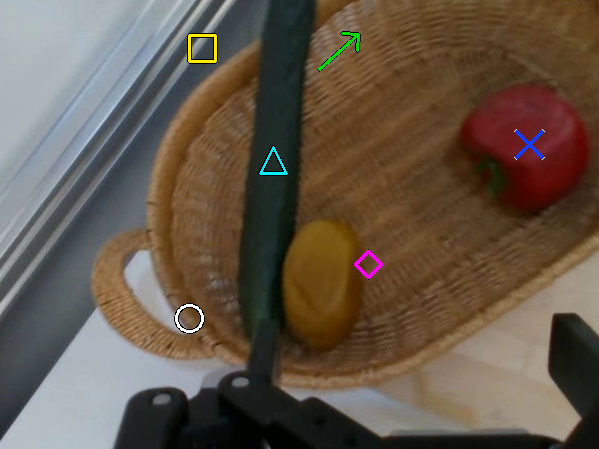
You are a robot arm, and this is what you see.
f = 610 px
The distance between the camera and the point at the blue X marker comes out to 38.1 cm.
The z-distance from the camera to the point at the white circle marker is 40.5 cm.
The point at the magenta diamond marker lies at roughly 45.4 cm from the camera.
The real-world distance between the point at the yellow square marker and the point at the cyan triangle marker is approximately 26.9 cm.
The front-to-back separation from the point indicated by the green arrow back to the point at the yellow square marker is 15.4 cm.
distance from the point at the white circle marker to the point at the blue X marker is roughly 24.5 cm
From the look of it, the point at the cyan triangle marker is 43.2 cm from the camera.
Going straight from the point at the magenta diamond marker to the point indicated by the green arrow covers 18.7 cm.
